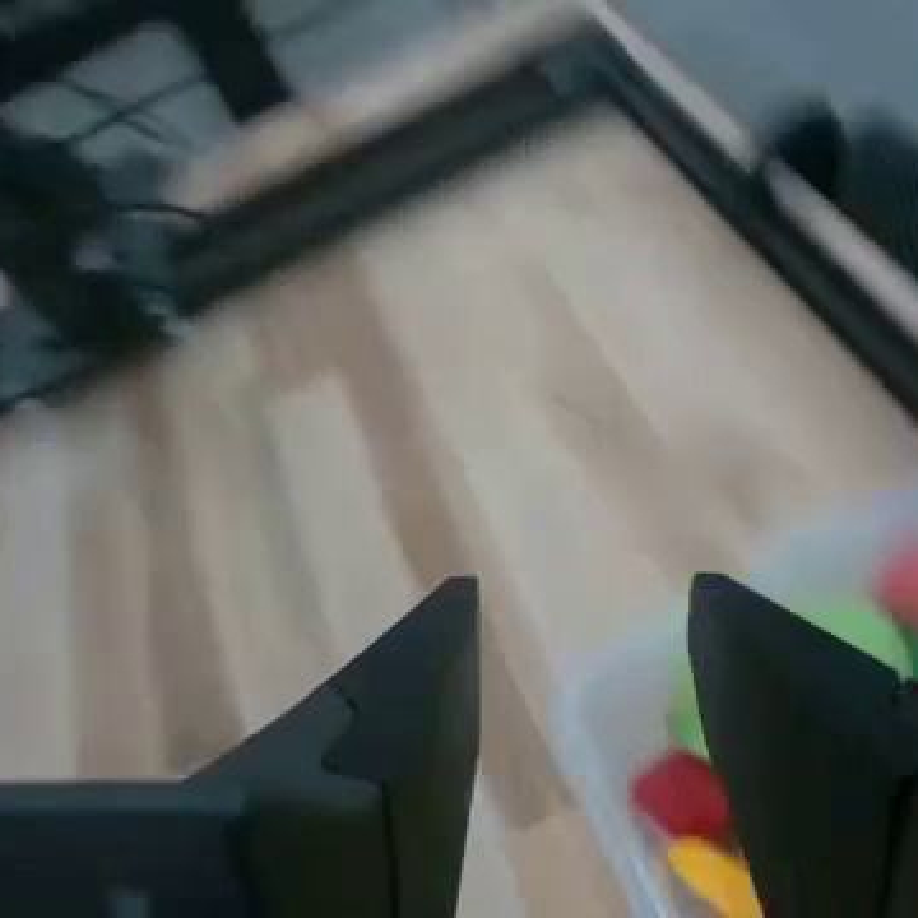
(1) Gripper-frame vertical error to the red berry seen at 677,791?
(a) down: 0.14 m
(b) up: 0.14 m
Solution: (a) down: 0.14 m
(2) Q: lateral offset of the red berry seen at 677,791 from the end effector's fingertips.
(a) left: 0.04 m
(b) right: 0.04 m
Solution: (b) right: 0.04 m
(3) Forward distance along the tool axis, fingertips to the red berry seen at 677,791?
(a) 0.12 m
(b) 0.08 m
Solution: (a) 0.12 m
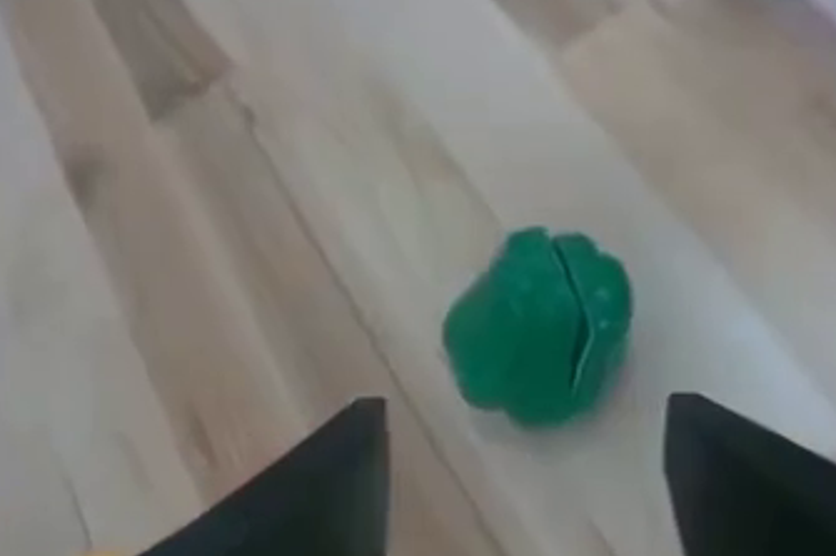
(4) Q: lateral offset of the dark green lobed toy vegetable seen at 540,320 from the end effector's fingertips. Round it.
Solution: Right: 0.01 m
(5) Forward distance along the tool axis, fingertips to the dark green lobed toy vegetable seen at 540,320?
(a) 0.17 m
(b) 0.64 m
(c) 0.33 m
(d) 0.08 m
Solution: (d) 0.08 m
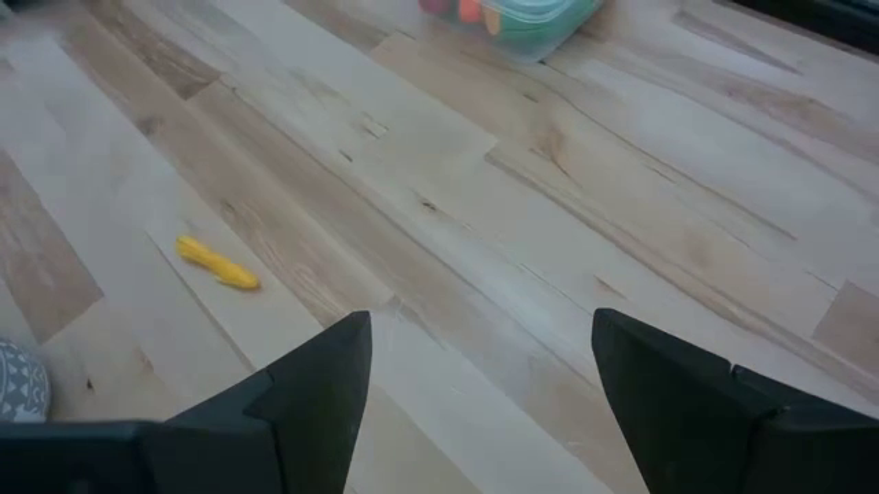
(6) Q: lateral offset of the yellow banana seen at 194,251 from the end effector's fingertips.
(a) left: 0.17 m
(b) right: 0.17 m
Solution: (a) left: 0.17 m
(7) Forward distance along the tool axis, fingertips to the yellow banana seen at 194,251?
(a) 0.18 m
(b) 0.31 m
Solution: (a) 0.18 m
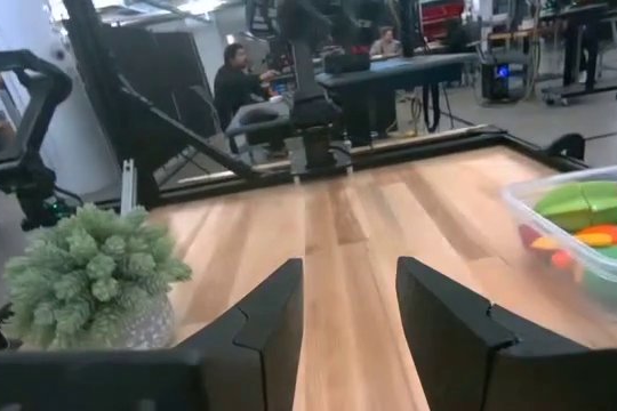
(8) Q: lateral offset of the potted plant seen at 97,268 from the end effector's fingertips.
(a) left: 0.18 m
(b) right: 0.18 m
Solution: (a) left: 0.18 m
(9) Forward distance along the tool axis, fingertips to the potted plant seen at 97,268?
(a) 0.08 m
(b) 0.16 m
(c) 0.04 m
Solution: (b) 0.16 m
